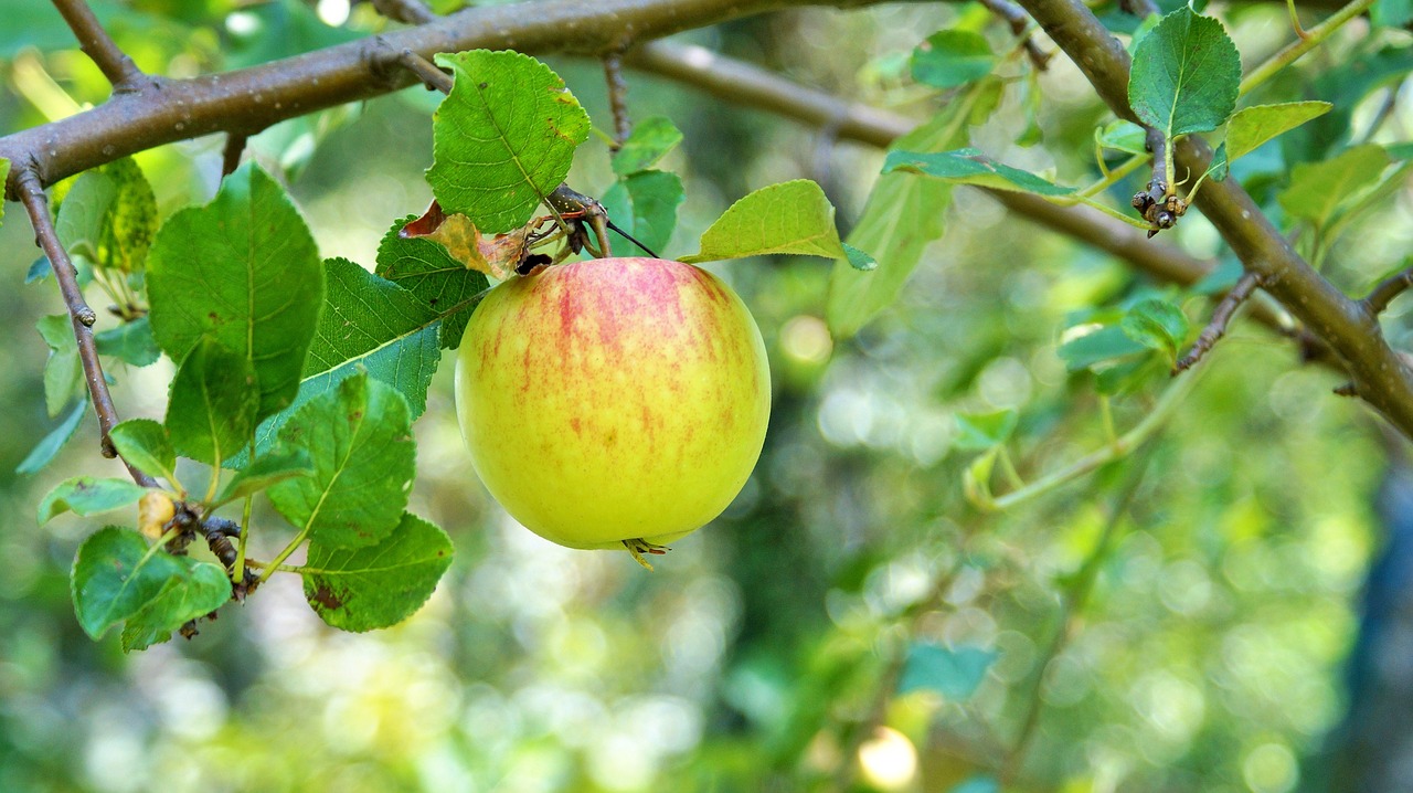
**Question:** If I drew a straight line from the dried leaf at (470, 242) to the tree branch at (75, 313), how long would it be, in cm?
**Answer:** approx 9.5 cm

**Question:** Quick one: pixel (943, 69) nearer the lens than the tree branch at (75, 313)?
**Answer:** no

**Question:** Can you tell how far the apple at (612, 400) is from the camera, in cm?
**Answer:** Estimated at 34.7 cm.

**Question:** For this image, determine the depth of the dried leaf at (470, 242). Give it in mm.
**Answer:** 355 mm or so.

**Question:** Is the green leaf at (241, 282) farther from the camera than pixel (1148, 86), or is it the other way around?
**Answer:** I think pixel (1148, 86).

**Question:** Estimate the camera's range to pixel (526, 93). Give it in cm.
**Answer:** The depth is 32.9 cm.

